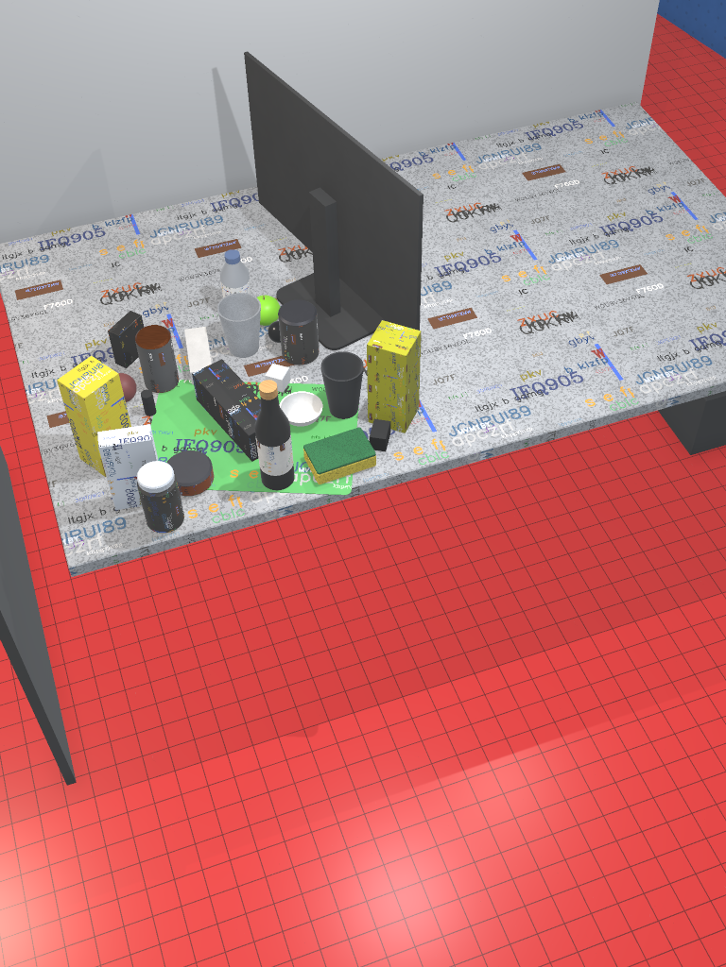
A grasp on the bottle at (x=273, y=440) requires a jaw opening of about 0.2 feet.
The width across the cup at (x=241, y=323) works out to 0.2 feet.
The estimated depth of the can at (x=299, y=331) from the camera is 7.3 feet.
